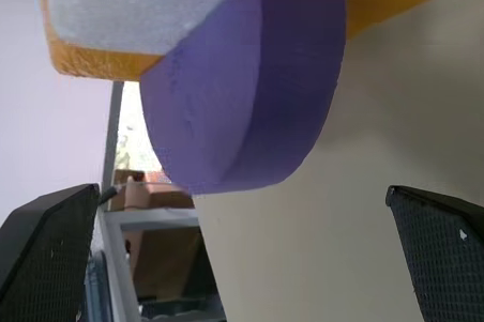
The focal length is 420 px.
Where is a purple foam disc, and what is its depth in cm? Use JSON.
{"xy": [248, 86], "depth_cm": 10.1}
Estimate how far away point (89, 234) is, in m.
0.096
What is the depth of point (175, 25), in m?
0.125
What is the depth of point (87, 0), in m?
0.108
